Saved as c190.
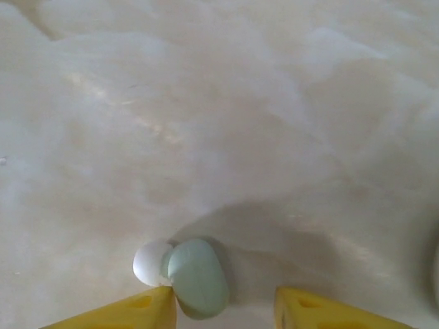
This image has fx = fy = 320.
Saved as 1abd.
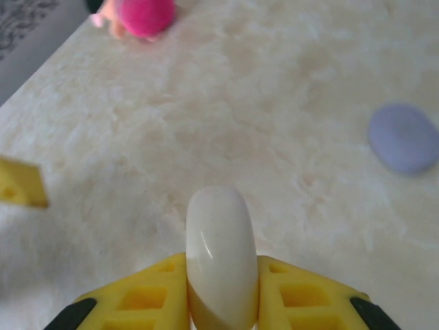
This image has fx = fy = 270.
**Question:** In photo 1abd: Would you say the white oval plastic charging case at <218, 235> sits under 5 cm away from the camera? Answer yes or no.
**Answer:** no

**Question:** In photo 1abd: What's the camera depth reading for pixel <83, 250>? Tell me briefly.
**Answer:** The depth is 31 cm.

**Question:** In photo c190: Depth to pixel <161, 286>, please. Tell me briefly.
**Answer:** Around 9 cm.

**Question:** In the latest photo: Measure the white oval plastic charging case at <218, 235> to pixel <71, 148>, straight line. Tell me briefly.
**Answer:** Just about 39 cm.

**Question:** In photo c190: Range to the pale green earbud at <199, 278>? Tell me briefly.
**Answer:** Approximately 9 cm.

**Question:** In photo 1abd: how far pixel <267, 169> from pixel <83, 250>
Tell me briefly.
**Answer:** Close to 23 cm.

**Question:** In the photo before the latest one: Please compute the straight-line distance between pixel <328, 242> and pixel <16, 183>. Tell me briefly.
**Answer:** It comes to 9 cm.

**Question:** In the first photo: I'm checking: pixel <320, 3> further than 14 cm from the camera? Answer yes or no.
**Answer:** no

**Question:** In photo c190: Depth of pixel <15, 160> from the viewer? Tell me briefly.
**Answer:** Pixel <15, 160> sits about 10 cm away.

